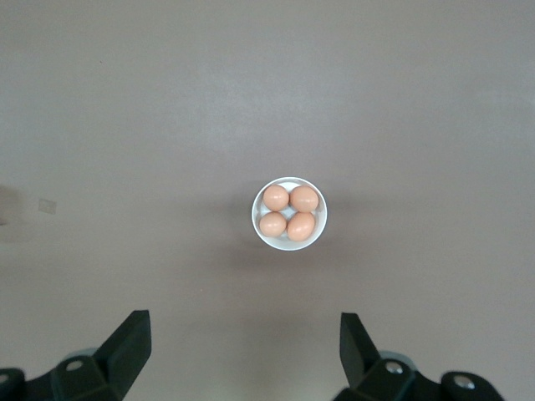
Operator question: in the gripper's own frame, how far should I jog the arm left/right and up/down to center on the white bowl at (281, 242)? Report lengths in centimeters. It's 3.3 centimeters right and 5.0 centimeters down in the gripper's frame.
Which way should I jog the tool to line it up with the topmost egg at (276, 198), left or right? Should be right.
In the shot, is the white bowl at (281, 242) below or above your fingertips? The white bowl at (281, 242) appears above the fingertips in the shot.
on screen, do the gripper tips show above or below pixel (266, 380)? In the picture, the gripper tips are above pixel (266, 380).
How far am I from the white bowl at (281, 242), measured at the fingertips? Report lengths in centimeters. Distance is 37.1 centimeters.
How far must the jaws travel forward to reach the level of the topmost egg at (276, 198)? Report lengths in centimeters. Close to 34.6 centimeters.
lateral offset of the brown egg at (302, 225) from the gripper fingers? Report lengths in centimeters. Best guess: 6.6 centimeters right.
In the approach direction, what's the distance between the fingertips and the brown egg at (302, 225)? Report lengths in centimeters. Something like 35.2 centimeters.
